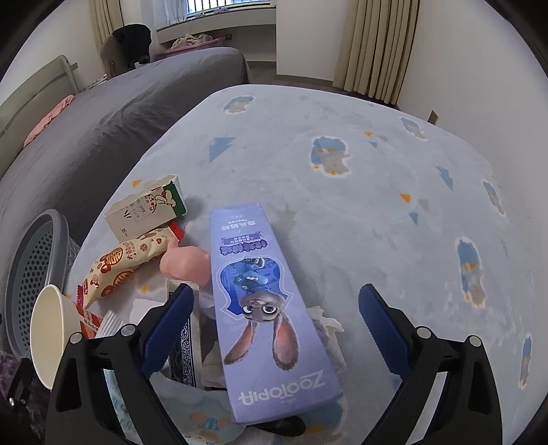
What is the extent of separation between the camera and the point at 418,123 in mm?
330

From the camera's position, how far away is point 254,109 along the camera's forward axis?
321 millimetres

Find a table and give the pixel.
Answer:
[342,191]

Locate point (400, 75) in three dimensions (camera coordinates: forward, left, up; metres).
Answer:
(1.034, -0.944, 1.197)

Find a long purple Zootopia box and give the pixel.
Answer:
[263, 301]

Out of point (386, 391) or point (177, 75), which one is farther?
point (177, 75)

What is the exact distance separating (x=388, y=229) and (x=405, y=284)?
0.059m

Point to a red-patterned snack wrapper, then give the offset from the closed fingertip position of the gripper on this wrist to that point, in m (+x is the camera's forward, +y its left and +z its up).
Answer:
(129, 260), offset (0.019, 0.126, 0.014)

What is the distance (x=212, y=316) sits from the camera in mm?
118

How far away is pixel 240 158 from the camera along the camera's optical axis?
9.71 inches

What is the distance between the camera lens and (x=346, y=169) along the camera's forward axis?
237mm

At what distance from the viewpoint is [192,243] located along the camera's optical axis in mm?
186

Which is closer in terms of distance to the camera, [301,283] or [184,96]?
[301,283]

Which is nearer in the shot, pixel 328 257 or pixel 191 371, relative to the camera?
pixel 191 371

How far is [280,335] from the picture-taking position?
0.275 feet

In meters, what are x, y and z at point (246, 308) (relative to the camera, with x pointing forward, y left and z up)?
(0.096, 0.014, -0.036)

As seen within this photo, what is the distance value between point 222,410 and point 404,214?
10.05 inches

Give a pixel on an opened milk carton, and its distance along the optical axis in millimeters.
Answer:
(147, 208), 171 millimeters

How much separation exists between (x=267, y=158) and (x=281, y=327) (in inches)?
8.19

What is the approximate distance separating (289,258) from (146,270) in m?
0.135

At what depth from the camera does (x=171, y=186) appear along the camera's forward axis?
0.564 feet
